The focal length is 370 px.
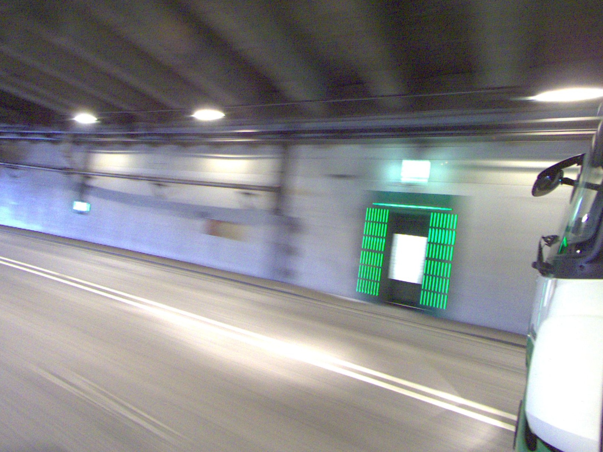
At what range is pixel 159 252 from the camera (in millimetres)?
13267

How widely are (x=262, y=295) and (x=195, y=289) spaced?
1455 mm

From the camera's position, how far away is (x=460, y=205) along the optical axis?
27.9 feet

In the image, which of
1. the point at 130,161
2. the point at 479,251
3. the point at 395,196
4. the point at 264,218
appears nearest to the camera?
the point at 479,251

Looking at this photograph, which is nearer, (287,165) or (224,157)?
(287,165)

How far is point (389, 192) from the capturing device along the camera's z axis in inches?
370

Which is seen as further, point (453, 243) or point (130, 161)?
point (130, 161)

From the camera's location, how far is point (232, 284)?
31.1 ft

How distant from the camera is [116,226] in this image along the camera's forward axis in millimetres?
14431

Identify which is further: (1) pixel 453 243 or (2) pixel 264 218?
(2) pixel 264 218

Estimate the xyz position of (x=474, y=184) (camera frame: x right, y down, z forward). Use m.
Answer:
(3.91, -0.91, 8.42)

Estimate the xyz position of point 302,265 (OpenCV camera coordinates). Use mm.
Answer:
(44, 1070, 10447)

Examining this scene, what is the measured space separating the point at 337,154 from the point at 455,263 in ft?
13.6

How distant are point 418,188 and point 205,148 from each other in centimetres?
729

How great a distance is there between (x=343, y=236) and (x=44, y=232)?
13.9 meters

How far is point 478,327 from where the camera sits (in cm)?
781

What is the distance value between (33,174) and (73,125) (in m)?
3.11

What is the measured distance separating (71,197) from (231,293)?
11318 millimetres

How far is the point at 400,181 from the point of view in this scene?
9.29 meters

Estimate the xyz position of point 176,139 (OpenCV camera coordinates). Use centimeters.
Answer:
(-447, -297, 1341)

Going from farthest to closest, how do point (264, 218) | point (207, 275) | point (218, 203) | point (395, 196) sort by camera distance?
1. point (218, 203)
2. point (264, 218)
3. point (207, 275)
4. point (395, 196)

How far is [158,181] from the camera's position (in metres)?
13.0

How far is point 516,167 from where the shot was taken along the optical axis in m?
8.05
